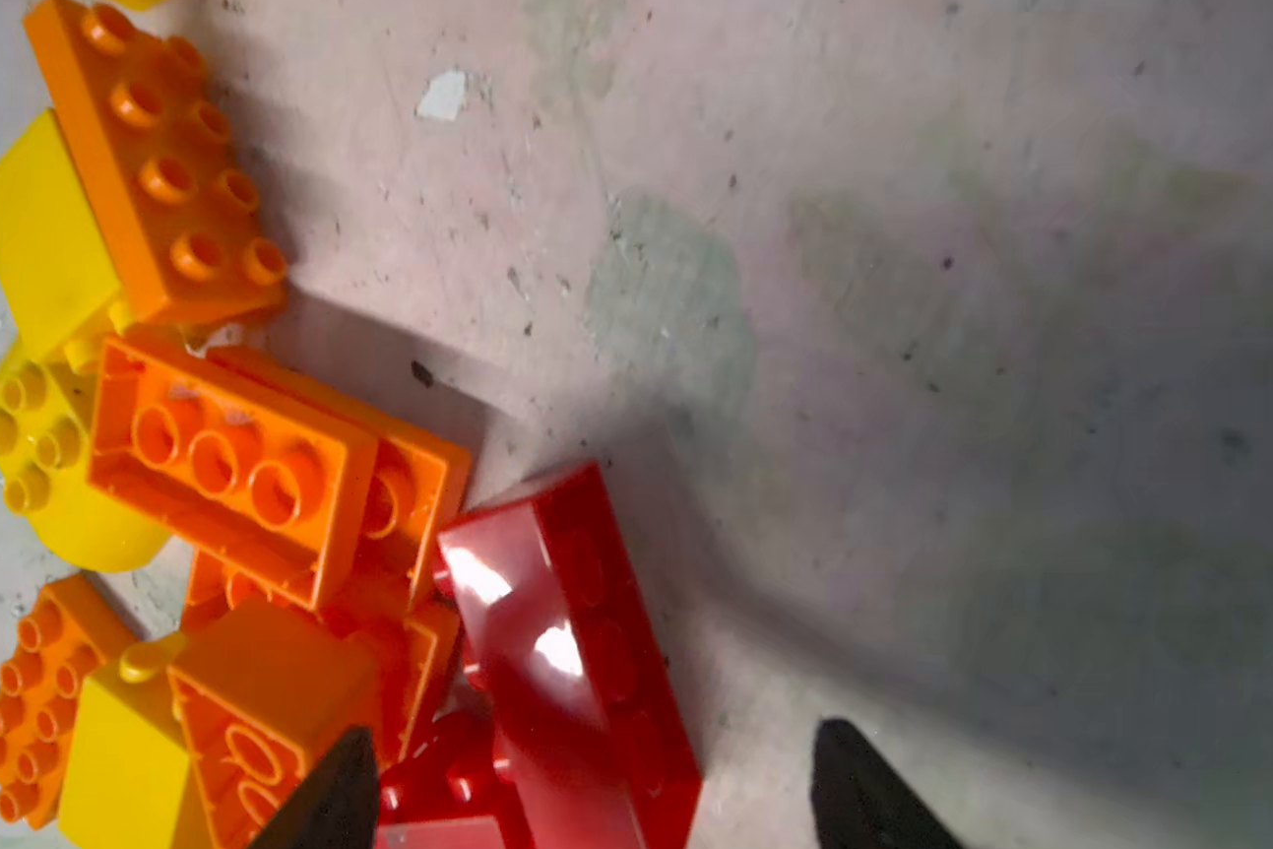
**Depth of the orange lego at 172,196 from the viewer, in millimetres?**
134

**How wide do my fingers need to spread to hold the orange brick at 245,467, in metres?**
0.035

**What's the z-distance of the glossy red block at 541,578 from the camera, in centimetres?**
10.5

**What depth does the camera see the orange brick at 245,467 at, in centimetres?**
13.5

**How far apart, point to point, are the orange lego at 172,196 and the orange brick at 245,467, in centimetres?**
5.3

